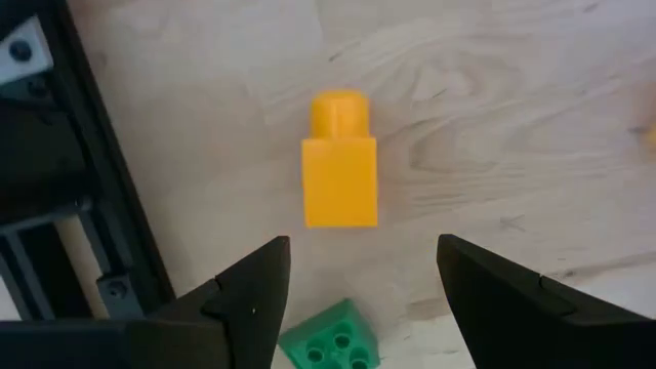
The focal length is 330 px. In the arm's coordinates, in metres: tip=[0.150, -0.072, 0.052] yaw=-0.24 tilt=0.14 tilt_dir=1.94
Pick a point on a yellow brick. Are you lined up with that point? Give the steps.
Yellow brick: pixel (340, 169)
Going straight down, the gripper lands at: (360, 210)
Gap right in the image ≈ -0.009 m
Gap up in the image ≈ 0.017 m
Image right, in the arm's axes = (cos(yaw), sin(yaw)) = (cos(-0.24), sin(-0.24)) = (0.971, -0.238)
Image up, in the arm's axes = (-sin(yaw), cos(yaw)) = (0.238, 0.971)
Move = gap right * image right + gap up * image up = -0.009 * (0.971, -0.238) + 0.017 * (0.238, 0.971) = (-0.005, 0.019) m
Goal = tip + move = (0.150, -0.072) + (-0.005, 0.019) = (0.145, -0.053) m
Distance to move = sqrt((-0.005)^2 + 0.019^2) = 0.01965 m
Lined up (within 0.02 m)? 0.01965 < 0.02, so yes
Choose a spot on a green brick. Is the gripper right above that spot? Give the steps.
Green brick: pixel (327, 339)
Going straight down, the gripper lands at: (360, 210)
Gap right in the image ≈ -0.017 m
Gap up in the image ≈ -0.075 m
Image right, in the arm's axes = (cos(yaw), sin(yaw)) = (cos(-0.24), sin(-0.24)) = (0.971, -0.238)
Image up, in the arm's axes = (-sin(yaw), cos(yaw)) = (0.238, 0.971)
Move = gap right * image right + gap up * image up = -0.017 * (0.971, -0.238) + (-0.075) * (0.238, 0.971) = (-0.034, -0.069) m
Goal = tip + move = (0.150, -0.072) + (-0.034, -0.069) = (0.116, -0.141) m
Distance to move = sqrt((-0.034)^2 + (-0.069)^2) = 0.077 m
Lined up (within 0.02 m)? 0.077 >= 0.02, so no
